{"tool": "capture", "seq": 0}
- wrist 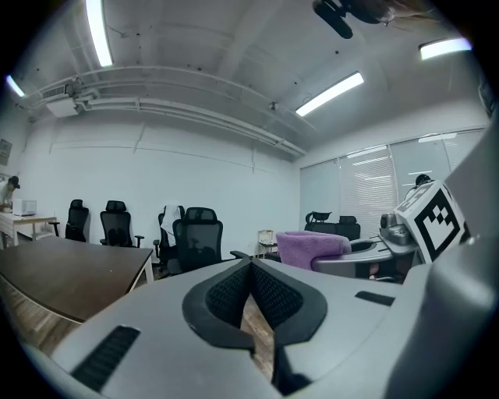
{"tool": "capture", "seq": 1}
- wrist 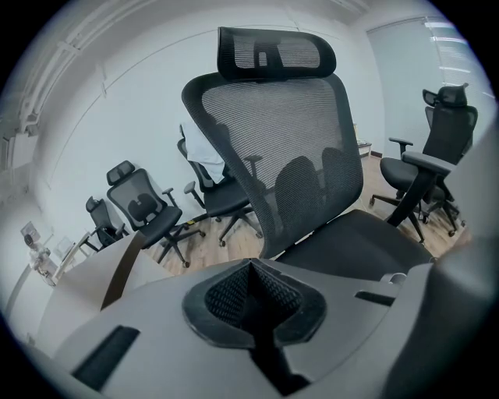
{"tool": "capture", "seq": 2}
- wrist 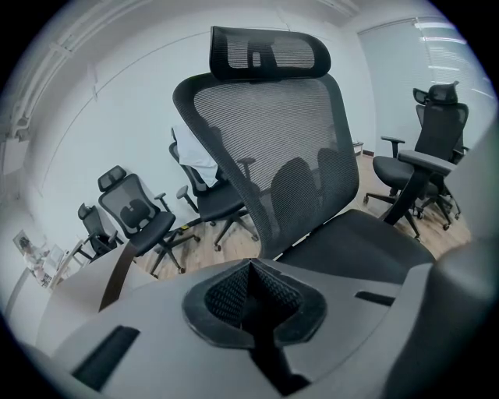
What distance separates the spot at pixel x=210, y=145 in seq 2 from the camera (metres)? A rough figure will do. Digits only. 0.2
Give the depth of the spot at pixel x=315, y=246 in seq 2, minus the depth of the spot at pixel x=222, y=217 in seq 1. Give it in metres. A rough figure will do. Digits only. -1.1
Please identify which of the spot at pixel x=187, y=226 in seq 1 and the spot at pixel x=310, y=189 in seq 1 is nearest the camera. spot at pixel x=310, y=189 in seq 1
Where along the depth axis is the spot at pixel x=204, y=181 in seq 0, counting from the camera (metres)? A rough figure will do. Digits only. 2.2
